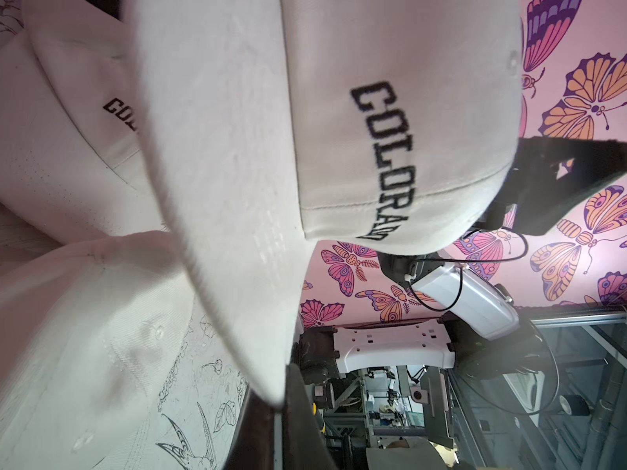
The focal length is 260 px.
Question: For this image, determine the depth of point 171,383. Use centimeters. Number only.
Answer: 27.7

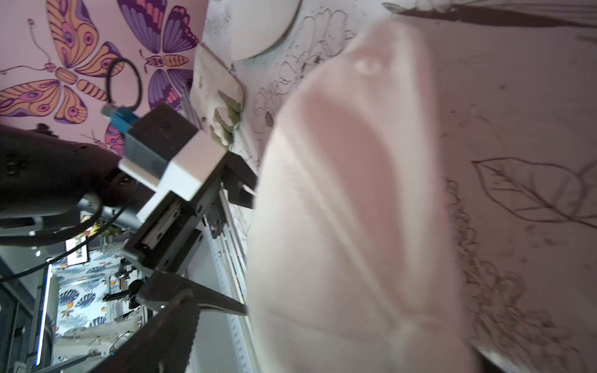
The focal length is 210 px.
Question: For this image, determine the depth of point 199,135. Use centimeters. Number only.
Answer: 12.8

